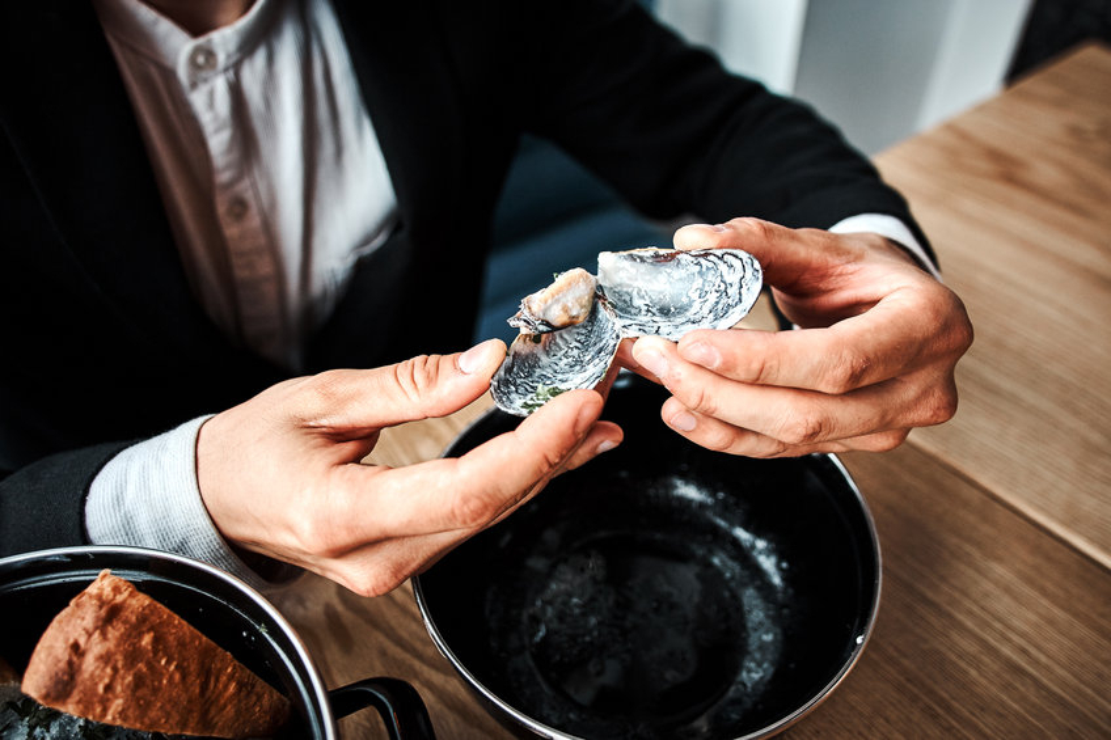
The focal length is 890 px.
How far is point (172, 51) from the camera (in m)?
0.459
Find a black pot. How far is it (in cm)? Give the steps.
Location: (662, 590)
Opposite edges: (422, 613), (878, 566)
Size in the image = sqrt((878 - 422)^2 + (613 - 566)^2) = 458 px
Actual size: about 19.4 cm
Distance from the camera = focal length * actual size / size in the image = 890 * 19.4 / 458 = 37.7 cm
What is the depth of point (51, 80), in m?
0.396
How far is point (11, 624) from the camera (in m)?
0.287
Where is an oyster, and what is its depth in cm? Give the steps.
Location: (616, 316)
Opposite edges: (490, 384), (755, 258)
Size in the image = sqrt((755 - 490)^2 + (384 - 258)^2) = 293 px
Actual size: about 12.2 cm
Distance from the camera = focal length * actual size / size in the image = 890 * 12.2 / 293 = 37.1 cm
